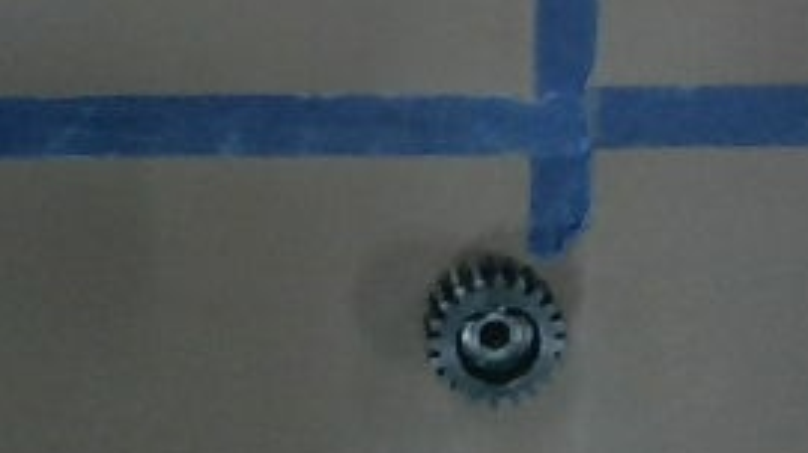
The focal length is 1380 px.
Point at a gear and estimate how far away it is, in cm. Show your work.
Pixel: (496, 326)
Edges: (441, 277), (544, 380)
Size in pixels = √((544 - 441)² + (380 - 277)²) = 146 px
True size ≈ 2.2 cm
Depth = focal length · true size / size in pixels = 1380 · 2.2 / 146 = 20.8 cm
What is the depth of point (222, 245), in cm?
22.1
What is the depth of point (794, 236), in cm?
22.1
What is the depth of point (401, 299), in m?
0.223
